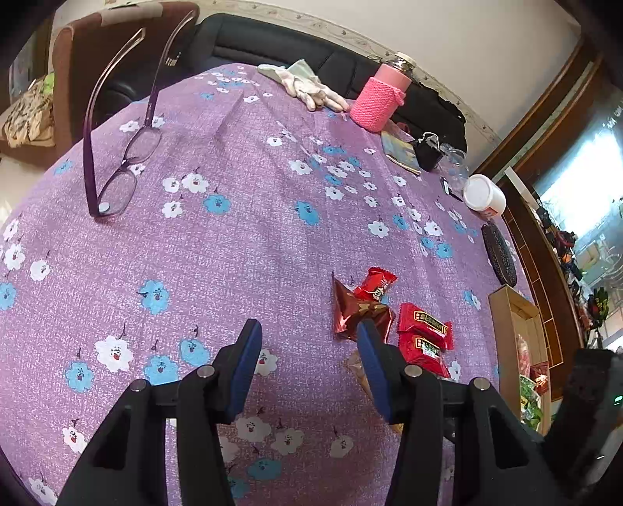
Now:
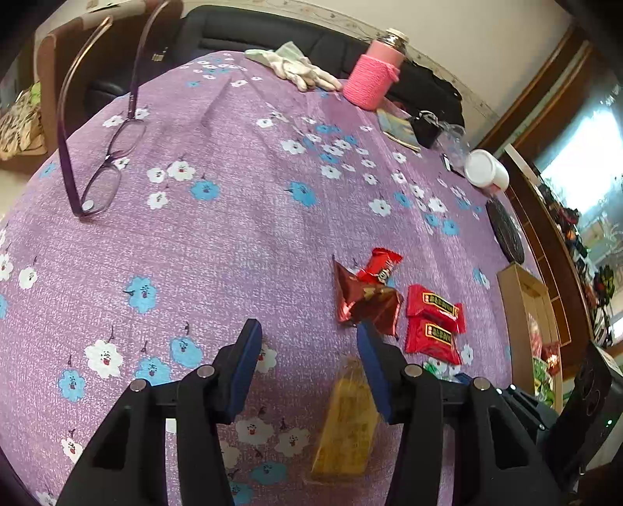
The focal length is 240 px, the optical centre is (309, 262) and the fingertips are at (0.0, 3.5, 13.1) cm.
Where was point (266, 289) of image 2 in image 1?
[270, 300]
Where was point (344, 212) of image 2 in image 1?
[345, 233]
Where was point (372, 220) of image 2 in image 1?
[370, 241]
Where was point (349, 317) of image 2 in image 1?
[345, 328]
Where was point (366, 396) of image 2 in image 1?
[357, 402]
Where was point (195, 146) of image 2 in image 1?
[209, 160]
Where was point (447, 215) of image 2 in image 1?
[442, 238]
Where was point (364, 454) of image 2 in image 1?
[355, 457]
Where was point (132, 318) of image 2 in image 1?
[144, 318]
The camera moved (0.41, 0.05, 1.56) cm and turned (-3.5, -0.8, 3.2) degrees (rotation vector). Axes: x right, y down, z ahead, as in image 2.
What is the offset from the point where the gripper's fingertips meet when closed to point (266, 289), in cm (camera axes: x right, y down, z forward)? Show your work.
Match in image 1: (270, 300)
Lens distortion: small
Corrected for the turn = (270, 300) rotated by (3.5, 0.8, -3.2) degrees = (275, 287)
Parallax in x = 275 - 266 = 9 px, too small to triangulate
Estimated depth ≈ 15.5 cm
Right of the camera = (x - centre x) * depth / focal length = (266 - 309) * 15.5 / 240 = -2.8 cm
Down from the camera = (y - centre y) * depth / focal length = (289 - 262) * 15.5 / 240 = 1.7 cm
From the fingertips = (right, down, depth) - fingertips = (-2.8, 1.7, 15.5) - (0.0, 3.5, 13.1) = (-2.8, -1.8, 2.4) cm
Would the fingertips close on that exact spot? no
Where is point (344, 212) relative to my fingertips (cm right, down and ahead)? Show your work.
Match in image 1: (345, 233)
Lens distortion: small
Corrected for the turn = (345, 233) rotated by (3.5, 0.8, -3.2) degrees = (347, 216)
Parallax in y = 216 - 212 = 4 px, too small to triangulate
Estimated depth ≈ 21.9 cm
Right of the camera = (x - centre x) * depth / focal length = (344 - 309) * 21.9 / 240 = 3.2 cm
Down from the camera = (y - centre y) * depth / focal length = (212 - 262) * 21.9 / 240 = -4.6 cm
From the fingertips = (right, down, depth) - fingertips = (3.2, -4.6, 21.9) - (0.0, 3.5, 13.1) = (3.2, -8.1, 8.8) cm
Would the fingertips close on that exact spot? no
